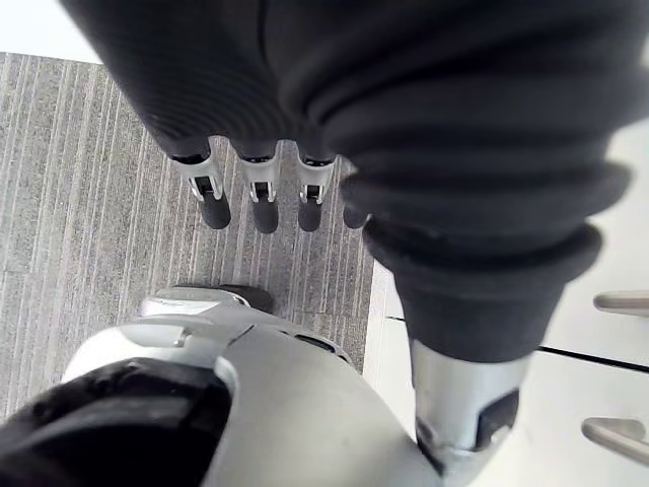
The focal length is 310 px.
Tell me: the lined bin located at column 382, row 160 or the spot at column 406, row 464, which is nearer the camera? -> The camera can't see the lined bin from here.
